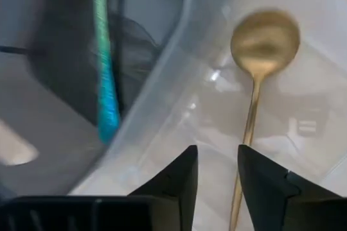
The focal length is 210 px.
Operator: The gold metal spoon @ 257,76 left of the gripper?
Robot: no
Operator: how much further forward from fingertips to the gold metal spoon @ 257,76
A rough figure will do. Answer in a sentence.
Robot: Along the gripper's pointing direction, the gold metal spoon @ 257,76 lies ahead of the fingertips by 0.03 m.
